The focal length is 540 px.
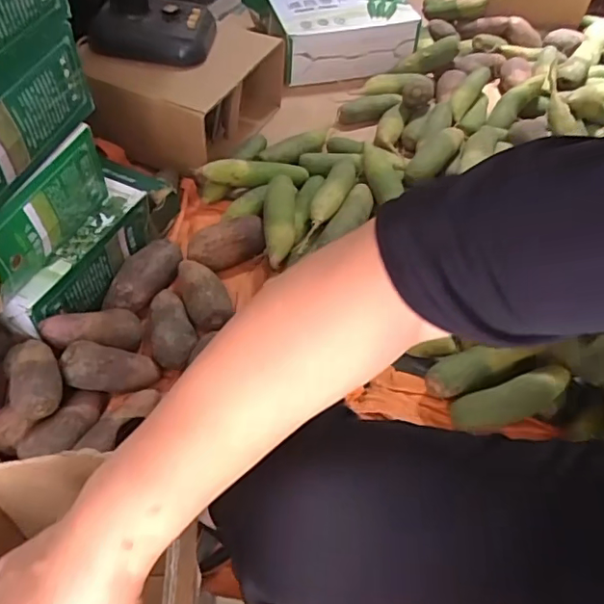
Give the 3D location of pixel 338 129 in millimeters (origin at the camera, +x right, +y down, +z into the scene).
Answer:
(88, -421, 1289)

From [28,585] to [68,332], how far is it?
552 millimetres

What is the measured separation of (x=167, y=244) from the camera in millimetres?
917

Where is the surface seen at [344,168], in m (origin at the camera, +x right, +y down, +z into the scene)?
(0.083, -0.267, 1.055)

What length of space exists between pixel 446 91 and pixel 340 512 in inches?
50.06

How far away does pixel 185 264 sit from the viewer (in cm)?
91.7

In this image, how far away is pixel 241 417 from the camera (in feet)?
0.816

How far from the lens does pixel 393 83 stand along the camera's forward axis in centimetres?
136.4

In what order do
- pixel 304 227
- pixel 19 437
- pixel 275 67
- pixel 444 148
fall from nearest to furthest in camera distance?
1. pixel 19 437
2. pixel 304 227
3. pixel 444 148
4. pixel 275 67

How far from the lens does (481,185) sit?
23.8 centimetres

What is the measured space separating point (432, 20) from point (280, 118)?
2.086ft

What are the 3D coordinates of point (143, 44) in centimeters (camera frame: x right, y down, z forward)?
(-33.4, -54.1, 109.1)

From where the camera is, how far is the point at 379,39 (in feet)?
4.505

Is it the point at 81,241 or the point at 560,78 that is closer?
the point at 81,241

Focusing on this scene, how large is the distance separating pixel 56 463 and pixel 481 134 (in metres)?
1.078

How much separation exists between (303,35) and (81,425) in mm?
1048

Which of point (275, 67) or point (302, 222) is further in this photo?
point (275, 67)

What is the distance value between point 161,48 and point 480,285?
3.531 ft

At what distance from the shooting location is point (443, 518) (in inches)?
11.73

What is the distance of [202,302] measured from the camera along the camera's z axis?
847 millimetres

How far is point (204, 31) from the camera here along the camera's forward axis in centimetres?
111.1

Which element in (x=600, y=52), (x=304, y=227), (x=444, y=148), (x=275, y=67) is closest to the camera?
(x=304, y=227)

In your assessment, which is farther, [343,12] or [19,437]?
[343,12]
